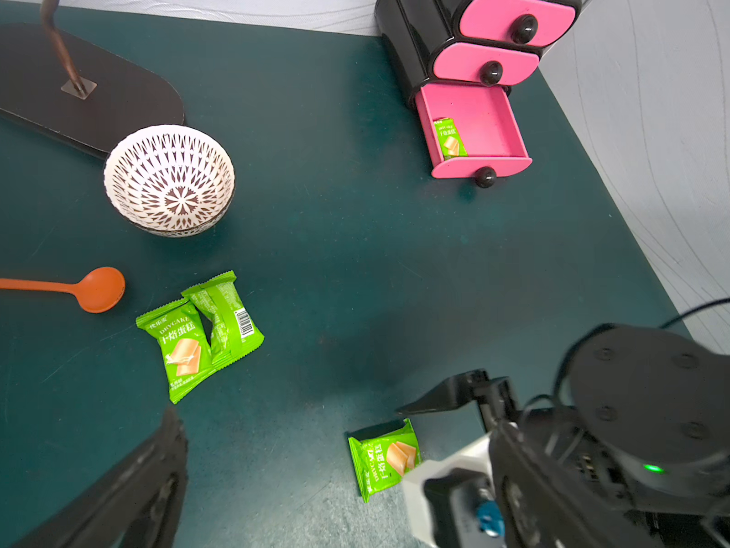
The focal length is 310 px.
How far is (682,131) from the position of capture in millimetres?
551

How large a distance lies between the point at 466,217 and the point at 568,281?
18.6 centimetres

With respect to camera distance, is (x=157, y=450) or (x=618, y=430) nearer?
(x=157, y=450)

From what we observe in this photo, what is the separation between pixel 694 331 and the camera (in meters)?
0.570

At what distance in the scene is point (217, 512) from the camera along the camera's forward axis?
10.27 inches

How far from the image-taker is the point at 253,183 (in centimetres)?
36.5

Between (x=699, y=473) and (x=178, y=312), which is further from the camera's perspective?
(x=178, y=312)

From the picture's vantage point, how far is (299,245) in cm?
36.2

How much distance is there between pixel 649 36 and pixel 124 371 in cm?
90.3

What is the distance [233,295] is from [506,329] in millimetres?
349

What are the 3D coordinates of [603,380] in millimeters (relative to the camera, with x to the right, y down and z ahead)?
(129, 54, 180)

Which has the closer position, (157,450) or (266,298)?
(157,450)

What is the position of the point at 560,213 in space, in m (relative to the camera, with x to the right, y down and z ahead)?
(0.328, -0.098, 0.548)

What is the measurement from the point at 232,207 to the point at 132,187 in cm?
9.8

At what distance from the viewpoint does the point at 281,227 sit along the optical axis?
0.361m

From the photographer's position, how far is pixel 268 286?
33.4cm

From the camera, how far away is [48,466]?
22.9 centimetres
